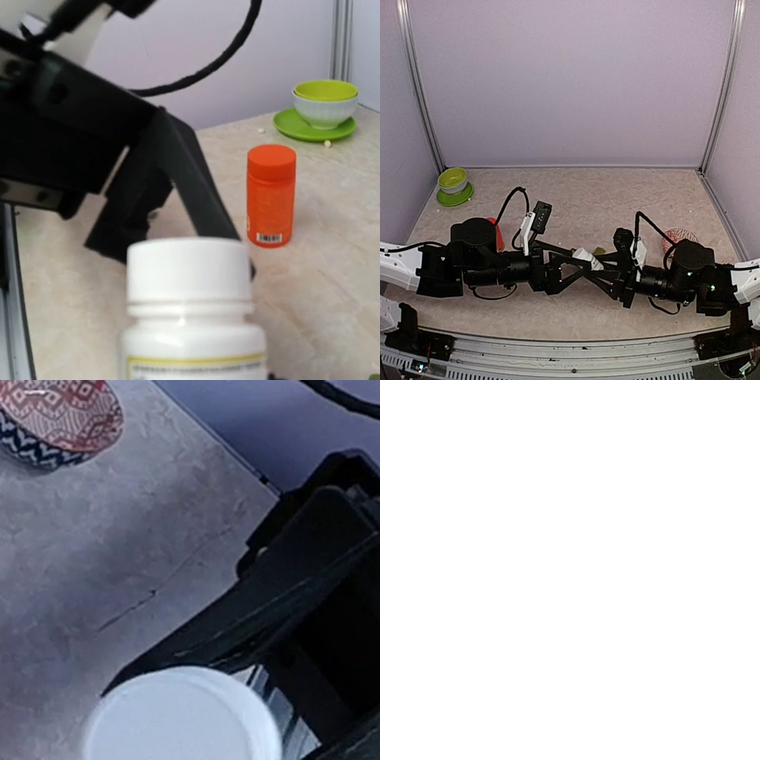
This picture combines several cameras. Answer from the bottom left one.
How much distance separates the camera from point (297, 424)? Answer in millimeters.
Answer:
690 mm
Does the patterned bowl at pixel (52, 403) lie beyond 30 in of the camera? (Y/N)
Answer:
N
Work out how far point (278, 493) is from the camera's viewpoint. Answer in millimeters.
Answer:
684 mm
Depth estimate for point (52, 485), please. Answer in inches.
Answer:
18.0 in
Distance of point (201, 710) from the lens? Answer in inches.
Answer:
3.6 in
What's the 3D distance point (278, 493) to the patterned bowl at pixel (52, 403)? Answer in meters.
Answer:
0.298 m
